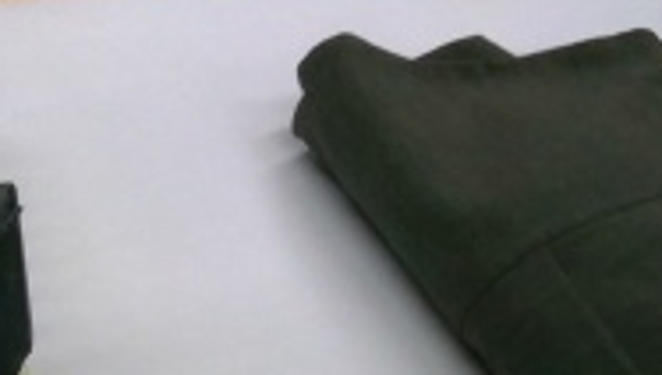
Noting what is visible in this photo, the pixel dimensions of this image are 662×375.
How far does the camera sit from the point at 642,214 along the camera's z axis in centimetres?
26.6

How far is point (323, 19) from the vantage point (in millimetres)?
464

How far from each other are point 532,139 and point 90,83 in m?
0.204

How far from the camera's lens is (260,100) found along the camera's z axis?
1.228ft

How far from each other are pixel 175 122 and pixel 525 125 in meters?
0.152

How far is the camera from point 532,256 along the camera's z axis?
0.813 ft

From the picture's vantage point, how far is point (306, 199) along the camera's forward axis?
31.8 centimetres

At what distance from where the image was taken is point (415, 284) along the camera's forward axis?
28.8 centimetres

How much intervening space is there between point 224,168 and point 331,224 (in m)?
0.054

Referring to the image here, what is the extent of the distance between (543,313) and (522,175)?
64mm

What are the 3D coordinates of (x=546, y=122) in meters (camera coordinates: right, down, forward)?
(0.088, -0.027, 0.322)

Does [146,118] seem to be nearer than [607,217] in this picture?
No

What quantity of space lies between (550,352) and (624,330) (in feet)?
0.071

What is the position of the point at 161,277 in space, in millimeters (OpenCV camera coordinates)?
(-60, 31, 266)

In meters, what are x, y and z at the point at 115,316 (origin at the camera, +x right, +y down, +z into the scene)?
(-0.071, 0.042, 0.248)

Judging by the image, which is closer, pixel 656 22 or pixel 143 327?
pixel 143 327

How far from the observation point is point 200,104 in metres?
0.363

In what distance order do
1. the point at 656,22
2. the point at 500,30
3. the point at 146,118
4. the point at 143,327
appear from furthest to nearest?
the point at 656,22 → the point at 500,30 → the point at 146,118 → the point at 143,327

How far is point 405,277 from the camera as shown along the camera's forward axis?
0.290 m

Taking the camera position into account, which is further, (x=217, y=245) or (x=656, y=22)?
(x=656, y=22)

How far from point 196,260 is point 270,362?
2.05 inches

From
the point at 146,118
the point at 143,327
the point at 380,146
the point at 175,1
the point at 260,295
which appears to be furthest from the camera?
the point at 175,1

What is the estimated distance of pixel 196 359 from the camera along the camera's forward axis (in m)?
0.240
